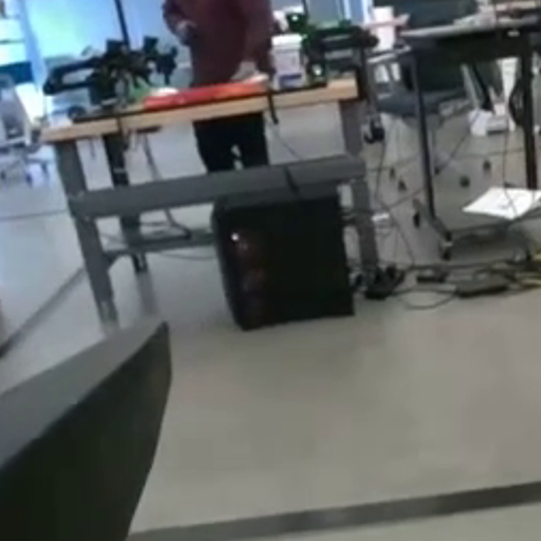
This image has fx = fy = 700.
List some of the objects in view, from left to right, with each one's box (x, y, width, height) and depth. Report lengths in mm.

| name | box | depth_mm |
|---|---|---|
| black computer tower | [212, 188, 141, 141] | 2639 |
| gray office chair | [370, 0, 107, 175] | 3442 |

